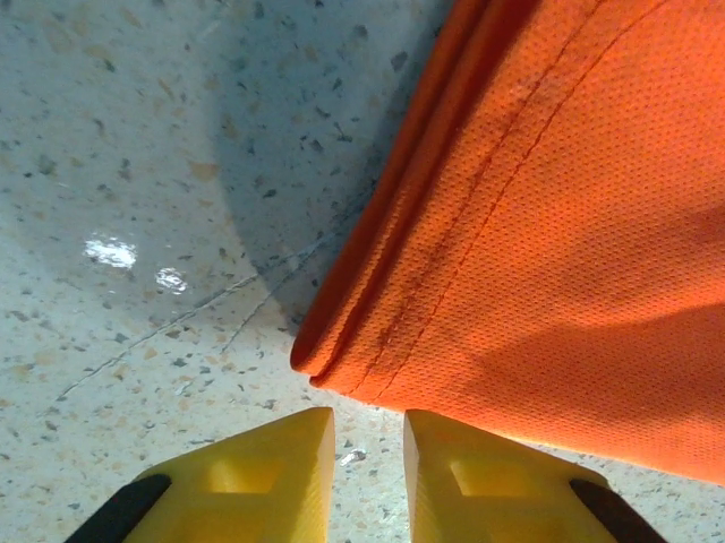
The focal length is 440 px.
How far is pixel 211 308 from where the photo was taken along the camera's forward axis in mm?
100

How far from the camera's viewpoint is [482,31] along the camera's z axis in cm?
7.8

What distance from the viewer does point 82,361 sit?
0.331ft

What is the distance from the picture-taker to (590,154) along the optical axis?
0.301ft

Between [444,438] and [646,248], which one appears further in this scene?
[646,248]

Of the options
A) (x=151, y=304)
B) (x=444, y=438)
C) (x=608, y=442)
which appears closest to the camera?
(x=444, y=438)

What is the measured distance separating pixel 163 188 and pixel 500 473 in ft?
0.262

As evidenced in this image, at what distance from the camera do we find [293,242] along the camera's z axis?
0.096 meters

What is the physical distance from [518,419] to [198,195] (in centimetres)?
9.6

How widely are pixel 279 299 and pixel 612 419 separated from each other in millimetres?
96

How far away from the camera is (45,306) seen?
0.093m

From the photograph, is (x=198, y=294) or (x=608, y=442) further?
(x=608, y=442)

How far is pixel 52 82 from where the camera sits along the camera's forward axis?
75 millimetres

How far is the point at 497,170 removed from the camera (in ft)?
0.288

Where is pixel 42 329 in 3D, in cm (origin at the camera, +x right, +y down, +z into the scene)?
(-7.0, 1.3, 9.6)

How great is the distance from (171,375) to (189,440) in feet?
0.073

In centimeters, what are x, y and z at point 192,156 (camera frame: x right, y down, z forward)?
(-3.3, -2.2, 8.5)

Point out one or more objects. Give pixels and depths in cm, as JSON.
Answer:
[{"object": "bright orange cloth t-shirt", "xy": [566, 226], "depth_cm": 9.8}]
